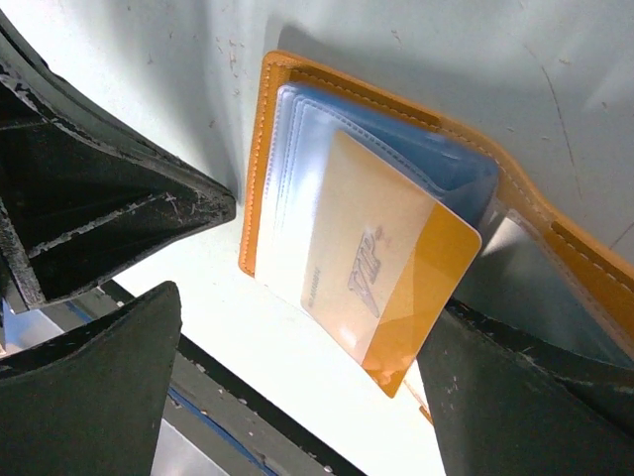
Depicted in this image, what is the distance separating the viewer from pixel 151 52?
0.164 metres

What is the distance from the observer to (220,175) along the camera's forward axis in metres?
0.179

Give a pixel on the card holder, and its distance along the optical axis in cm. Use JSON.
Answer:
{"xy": [595, 273], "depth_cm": 11.8}

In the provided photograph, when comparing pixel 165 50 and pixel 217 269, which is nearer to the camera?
pixel 165 50

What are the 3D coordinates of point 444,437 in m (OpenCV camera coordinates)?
(0.034, 0.053, 0.115)

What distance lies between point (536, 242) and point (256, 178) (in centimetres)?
9.6

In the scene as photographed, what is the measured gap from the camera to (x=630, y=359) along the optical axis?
11.8 cm

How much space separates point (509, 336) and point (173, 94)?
0.148 metres

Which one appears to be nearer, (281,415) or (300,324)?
(300,324)

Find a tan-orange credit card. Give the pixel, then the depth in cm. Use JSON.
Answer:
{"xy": [377, 262], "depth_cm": 13.3}

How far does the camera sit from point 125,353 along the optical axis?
0.318ft

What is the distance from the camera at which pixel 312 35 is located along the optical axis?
12.8 cm

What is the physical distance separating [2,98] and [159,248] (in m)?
0.073

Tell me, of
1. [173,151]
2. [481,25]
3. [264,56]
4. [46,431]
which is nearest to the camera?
[46,431]

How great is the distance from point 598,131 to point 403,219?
5.0cm

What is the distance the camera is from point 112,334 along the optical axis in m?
0.092

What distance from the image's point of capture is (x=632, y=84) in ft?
0.317

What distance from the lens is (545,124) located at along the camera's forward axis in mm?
109

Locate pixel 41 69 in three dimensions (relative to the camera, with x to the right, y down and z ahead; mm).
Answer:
(-79, -48, 117)
